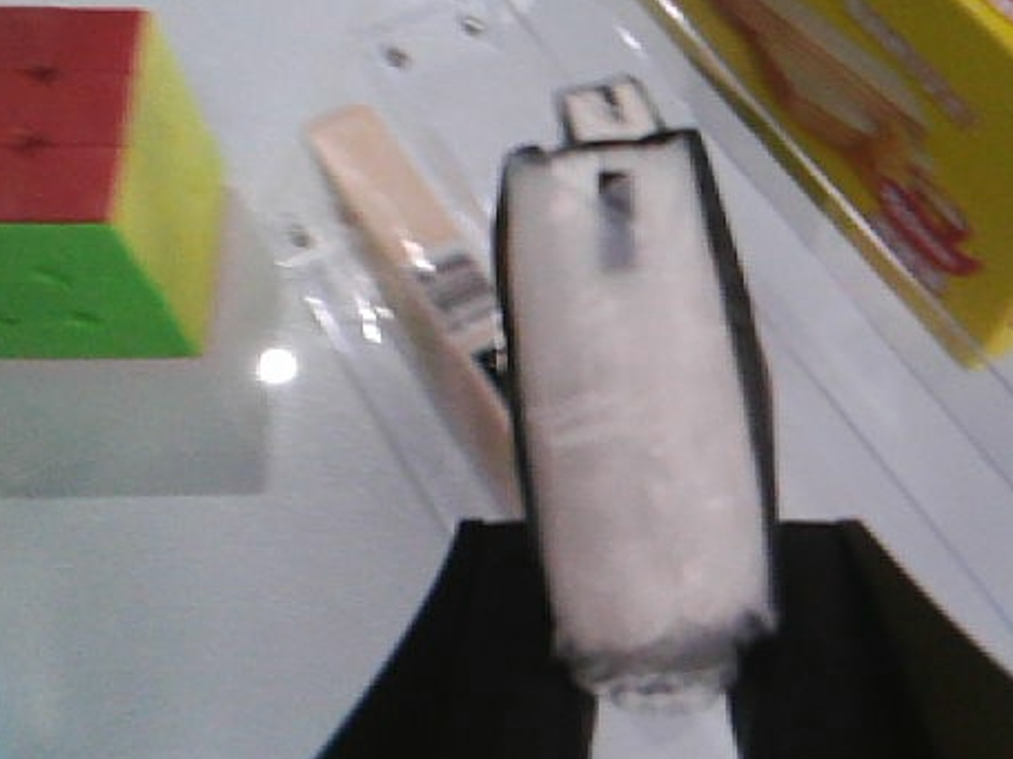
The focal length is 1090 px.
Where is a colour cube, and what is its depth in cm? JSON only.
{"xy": [76, 152], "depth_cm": 34.7}
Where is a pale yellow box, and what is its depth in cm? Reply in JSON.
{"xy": [991, 90], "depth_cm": 21.6}
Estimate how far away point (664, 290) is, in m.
0.092
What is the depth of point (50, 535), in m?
0.381
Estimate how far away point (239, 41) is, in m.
0.492
